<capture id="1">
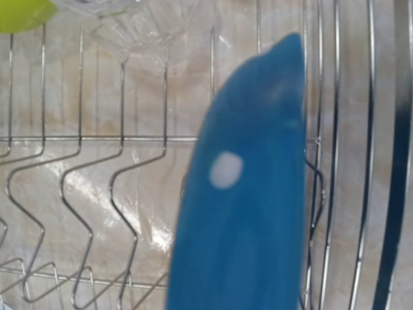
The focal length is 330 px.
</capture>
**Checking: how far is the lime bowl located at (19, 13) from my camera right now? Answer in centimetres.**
~16.8 cm.

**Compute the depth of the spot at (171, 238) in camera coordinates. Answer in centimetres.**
~25.1 cm.

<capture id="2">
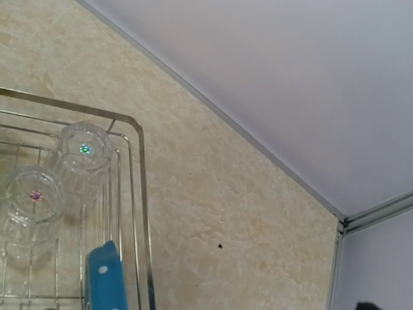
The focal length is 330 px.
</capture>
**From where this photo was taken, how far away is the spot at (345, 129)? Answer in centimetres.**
~63.9 cm.

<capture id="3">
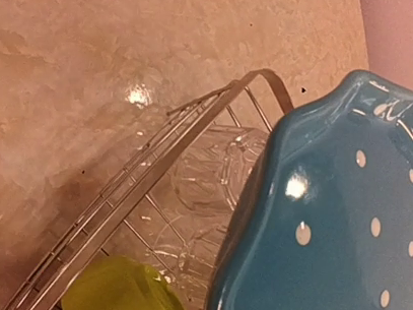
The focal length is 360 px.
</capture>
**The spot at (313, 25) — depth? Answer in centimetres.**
~53.3 cm.

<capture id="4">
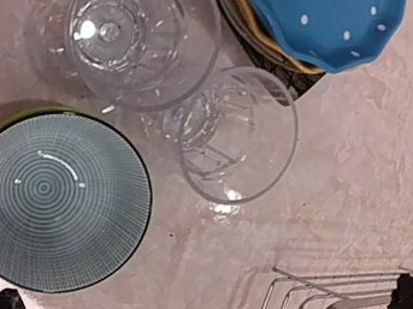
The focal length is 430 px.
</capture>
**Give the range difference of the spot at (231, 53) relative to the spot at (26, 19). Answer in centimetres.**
~7.9 cm.

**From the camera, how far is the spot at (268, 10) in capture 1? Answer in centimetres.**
~22.5 cm.

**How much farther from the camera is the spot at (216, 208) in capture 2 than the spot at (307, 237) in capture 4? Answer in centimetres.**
13.9 cm.

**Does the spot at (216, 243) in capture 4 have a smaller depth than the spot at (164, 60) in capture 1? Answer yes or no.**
No.

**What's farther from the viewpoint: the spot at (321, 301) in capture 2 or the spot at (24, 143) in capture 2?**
The spot at (321, 301) in capture 2.

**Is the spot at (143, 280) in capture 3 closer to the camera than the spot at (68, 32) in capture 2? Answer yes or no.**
Yes.

